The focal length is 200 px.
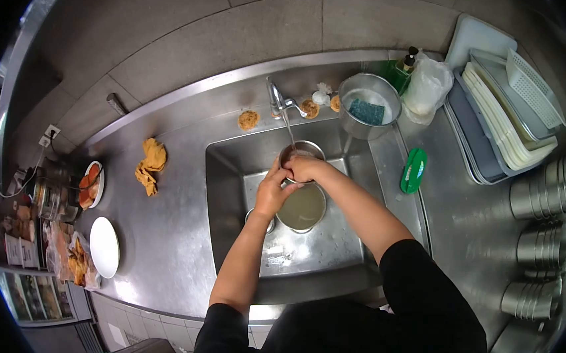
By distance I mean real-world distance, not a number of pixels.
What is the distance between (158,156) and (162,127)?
0.476ft

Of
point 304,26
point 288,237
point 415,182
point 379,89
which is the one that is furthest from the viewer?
point 288,237

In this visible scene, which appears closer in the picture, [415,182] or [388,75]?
[415,182]

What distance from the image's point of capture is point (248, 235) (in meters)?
0.427

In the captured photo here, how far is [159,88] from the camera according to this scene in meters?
0.497

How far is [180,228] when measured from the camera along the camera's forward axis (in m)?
0.573

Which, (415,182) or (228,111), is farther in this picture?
(228,111)

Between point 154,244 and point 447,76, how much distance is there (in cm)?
108.5

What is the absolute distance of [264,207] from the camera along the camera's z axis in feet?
1.551

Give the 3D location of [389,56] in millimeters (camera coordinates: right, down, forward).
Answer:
(315, -361, 469)

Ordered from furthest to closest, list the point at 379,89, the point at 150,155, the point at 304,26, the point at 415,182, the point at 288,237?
1. the point at 288,237
2. the point at 150,155
3. the point at 379,89
4. the point at 415,182
5. the point at 304,26

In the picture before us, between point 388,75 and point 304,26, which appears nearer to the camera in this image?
point 304,26

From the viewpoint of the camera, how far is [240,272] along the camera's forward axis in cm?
36.9

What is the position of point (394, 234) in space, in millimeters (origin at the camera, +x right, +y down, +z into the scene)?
(206, 109, 329)

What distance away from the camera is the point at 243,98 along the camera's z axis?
2.056 feet

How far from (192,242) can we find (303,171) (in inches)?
15.69

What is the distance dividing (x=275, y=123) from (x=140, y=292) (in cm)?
80.2

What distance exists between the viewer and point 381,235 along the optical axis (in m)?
0.340

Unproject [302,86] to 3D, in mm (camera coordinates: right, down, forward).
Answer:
(63, -298, 629)

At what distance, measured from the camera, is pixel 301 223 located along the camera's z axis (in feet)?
6.057

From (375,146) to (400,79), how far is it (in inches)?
9.64

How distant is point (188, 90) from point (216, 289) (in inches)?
20.70

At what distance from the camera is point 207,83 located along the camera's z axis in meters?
0.508
